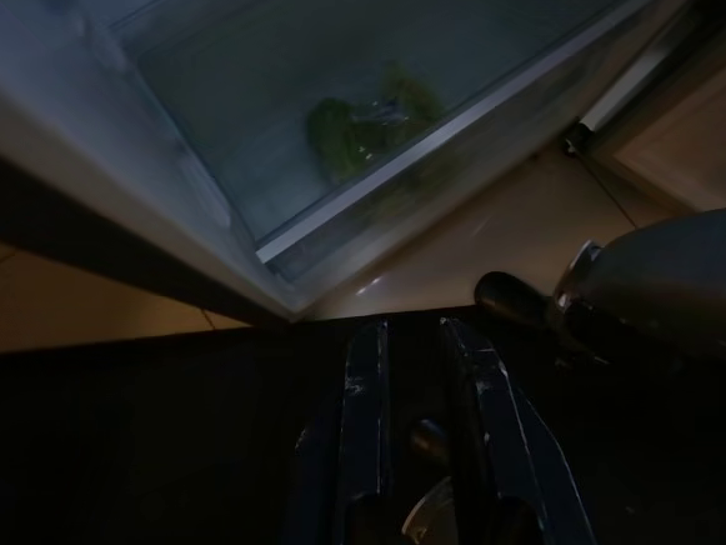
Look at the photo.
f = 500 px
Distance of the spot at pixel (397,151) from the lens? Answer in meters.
Roughly 0.393 meters.
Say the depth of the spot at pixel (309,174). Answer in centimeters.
I'd estimate 47.3 centimeters.
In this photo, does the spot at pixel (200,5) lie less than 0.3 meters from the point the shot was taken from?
No
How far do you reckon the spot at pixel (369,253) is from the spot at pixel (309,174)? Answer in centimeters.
Somewhere around 14.5 centimeters.
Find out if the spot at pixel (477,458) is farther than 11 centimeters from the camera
No
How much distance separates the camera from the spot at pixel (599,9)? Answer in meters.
Estimated at 0.448 meters.
